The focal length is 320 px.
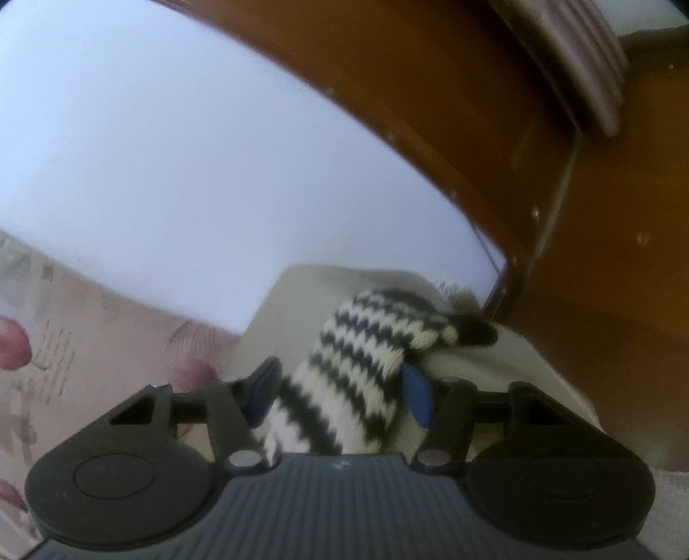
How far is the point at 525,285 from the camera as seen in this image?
2.398 ft

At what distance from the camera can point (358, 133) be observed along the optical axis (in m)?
0.51

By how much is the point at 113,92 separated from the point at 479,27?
793 millimetres

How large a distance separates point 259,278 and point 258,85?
32.1 cm

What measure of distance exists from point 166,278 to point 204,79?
1.066 feet

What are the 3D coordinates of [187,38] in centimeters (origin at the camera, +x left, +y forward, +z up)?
(26.2, 36.6, 41.7)

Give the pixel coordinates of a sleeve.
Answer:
(358, 366)

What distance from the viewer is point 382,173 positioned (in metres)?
0.54

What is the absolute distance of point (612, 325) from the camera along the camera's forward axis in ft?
1.60

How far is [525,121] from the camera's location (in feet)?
2.10

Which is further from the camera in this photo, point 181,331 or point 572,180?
point 572,180

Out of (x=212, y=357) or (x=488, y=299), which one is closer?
(x=212, y=357)

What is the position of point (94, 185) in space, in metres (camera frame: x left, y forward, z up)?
(0.389, 0.370, 0.162)

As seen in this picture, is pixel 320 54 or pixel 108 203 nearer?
pixel 108 203

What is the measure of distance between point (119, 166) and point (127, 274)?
170 millimetres

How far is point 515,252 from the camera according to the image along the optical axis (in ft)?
2.31

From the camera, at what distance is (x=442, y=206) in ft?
2.00

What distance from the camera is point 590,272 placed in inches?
22.82
